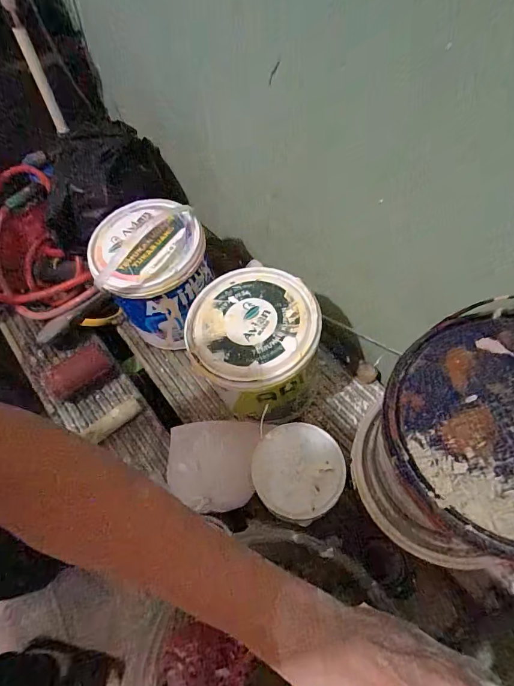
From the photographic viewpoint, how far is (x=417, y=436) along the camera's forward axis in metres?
0.239

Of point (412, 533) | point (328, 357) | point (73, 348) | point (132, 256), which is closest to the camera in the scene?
point (412, 533)

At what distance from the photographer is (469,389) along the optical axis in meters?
0.244

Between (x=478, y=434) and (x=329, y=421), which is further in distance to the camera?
(x=329, y=421)

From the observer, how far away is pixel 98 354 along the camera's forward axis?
72.9 cm

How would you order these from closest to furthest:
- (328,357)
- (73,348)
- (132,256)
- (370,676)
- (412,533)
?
(370,676), (412,533), (132,256), (328,357), (73,348)

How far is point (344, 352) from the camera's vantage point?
0.636 metres

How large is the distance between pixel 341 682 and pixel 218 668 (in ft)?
0.652

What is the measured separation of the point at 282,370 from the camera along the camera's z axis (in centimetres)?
45.7

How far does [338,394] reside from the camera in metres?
0.628

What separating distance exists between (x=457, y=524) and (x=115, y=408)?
0.548m

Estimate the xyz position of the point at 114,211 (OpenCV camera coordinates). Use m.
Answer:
(-0.231, -0.213, 0.612)

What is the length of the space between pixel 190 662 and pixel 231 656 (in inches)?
1.68

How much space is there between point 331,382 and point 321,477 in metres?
0.230

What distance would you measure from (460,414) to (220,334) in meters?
0.318

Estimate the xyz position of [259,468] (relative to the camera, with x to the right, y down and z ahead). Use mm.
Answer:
(2, 144, 437)

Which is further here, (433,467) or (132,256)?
(132,256)

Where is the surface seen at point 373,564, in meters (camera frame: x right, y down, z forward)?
(0.136, 0.258, 0.441)

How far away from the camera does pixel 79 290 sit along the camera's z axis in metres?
0.727

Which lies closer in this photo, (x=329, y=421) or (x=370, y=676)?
(x=370, y=676)

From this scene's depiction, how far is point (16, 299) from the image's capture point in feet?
2.391

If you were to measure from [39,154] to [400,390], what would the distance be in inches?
33.64

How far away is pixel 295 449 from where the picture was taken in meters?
0.444
